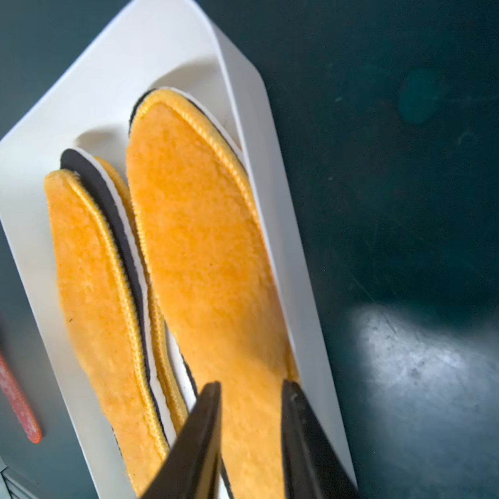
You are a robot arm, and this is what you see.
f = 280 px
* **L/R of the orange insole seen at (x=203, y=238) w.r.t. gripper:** left
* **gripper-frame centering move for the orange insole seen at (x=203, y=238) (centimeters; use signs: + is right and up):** [-1.9, 4.3]
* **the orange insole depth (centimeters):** 10.4
